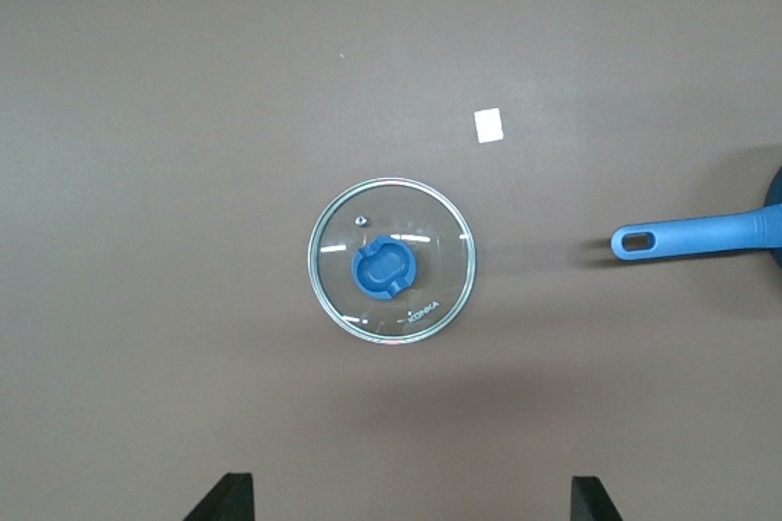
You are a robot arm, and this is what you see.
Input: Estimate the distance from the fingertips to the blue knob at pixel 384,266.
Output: approx. 36.4 cm
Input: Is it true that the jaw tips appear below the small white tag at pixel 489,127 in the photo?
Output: yes
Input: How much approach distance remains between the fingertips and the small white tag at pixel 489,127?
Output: approx. 38.8 cm
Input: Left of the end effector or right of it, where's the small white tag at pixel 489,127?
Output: right
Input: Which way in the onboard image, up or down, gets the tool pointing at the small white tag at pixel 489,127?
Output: up
